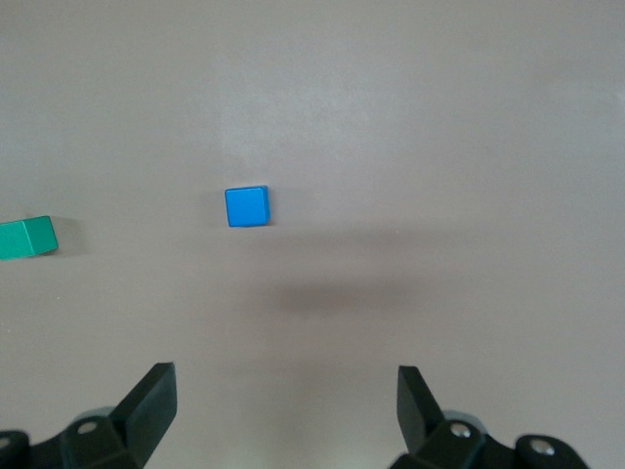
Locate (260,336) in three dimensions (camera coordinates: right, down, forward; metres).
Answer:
(-0.083, 0.153, 0.575)

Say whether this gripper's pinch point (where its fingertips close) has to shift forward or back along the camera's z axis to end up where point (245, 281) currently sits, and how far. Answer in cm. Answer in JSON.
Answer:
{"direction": "forward", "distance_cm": 39.6}

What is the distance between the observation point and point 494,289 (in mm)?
557

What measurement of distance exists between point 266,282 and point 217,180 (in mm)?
164

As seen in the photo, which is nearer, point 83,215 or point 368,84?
point 368,84

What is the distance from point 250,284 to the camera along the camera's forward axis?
560 millimetres

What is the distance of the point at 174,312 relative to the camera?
57.0 cm

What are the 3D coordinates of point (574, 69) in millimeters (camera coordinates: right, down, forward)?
(347, -222, 500)

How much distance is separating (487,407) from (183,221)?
21.64 inches

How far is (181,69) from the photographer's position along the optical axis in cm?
50.6

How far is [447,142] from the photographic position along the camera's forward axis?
519mm

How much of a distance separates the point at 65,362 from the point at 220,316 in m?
0.261

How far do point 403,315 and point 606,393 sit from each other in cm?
34.6

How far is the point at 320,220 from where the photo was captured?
21.32 inches

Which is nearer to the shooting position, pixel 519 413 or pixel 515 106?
pixel 515 106

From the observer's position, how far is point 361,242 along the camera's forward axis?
547 millimetres

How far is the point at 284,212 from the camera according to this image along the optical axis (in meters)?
0.540

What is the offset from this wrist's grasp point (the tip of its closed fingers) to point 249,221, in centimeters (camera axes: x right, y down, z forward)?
(-7.5, -7.9, 33.0)

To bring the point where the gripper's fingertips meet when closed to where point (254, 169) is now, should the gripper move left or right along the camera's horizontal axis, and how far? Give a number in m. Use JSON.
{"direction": "left", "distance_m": 0.074}

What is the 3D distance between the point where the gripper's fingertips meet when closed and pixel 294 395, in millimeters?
470

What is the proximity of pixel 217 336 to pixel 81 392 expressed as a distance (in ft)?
0.800

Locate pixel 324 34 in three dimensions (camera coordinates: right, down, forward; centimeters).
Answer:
(1.3, -26.6, 49.6)

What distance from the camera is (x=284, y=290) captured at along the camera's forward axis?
56.2cm

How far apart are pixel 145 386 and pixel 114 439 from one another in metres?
0.023
